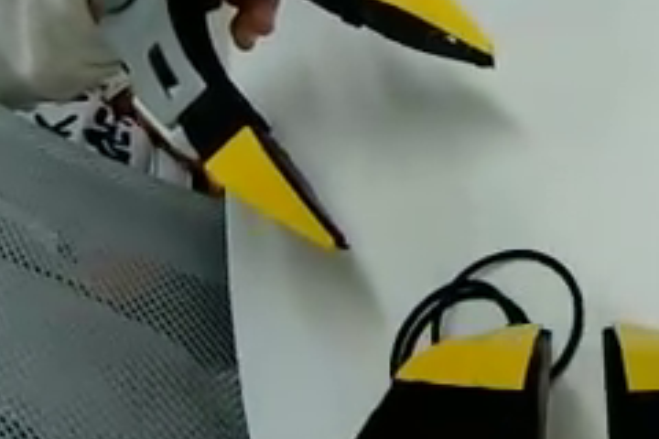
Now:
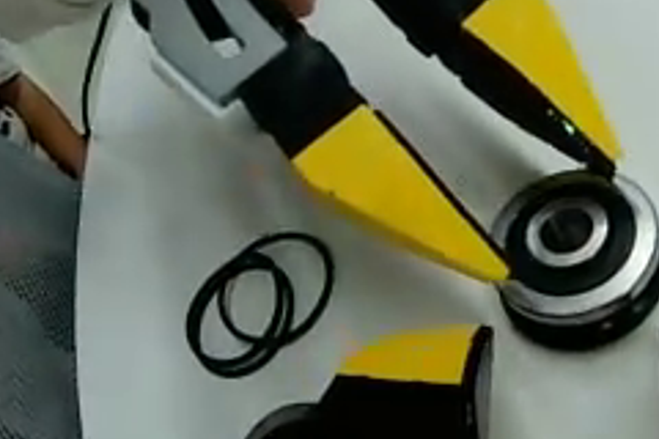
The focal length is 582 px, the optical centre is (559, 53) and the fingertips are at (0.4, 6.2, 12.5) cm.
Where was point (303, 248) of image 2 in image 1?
[531, 267]
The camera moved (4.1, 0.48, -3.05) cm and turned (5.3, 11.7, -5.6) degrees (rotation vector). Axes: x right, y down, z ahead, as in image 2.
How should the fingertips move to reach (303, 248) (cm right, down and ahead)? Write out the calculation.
Match in image 1: (531, 267)
Lens distortion: too large to triangulate
Depth ≈ 16.9 cm
Right of the camera ≈ -8.3 cm
Down from the camera ≈ 6.3 cm
From the fingertips = (right, down, depth) - fingertips = (-8.3, 6.3, 16.9) - (0.4, 6.2, 12.5) = (-8.7, 0.1, 4.4) cm
Between the fingers? no
